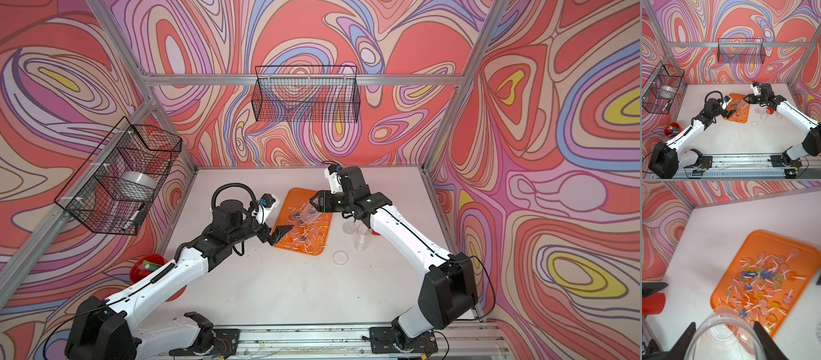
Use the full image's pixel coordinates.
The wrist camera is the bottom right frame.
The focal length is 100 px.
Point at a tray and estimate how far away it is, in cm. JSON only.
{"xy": [765, 239], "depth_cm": 33.8}
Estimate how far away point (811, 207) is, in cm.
29.7
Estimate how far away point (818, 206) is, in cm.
28.9
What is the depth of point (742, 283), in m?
0.33
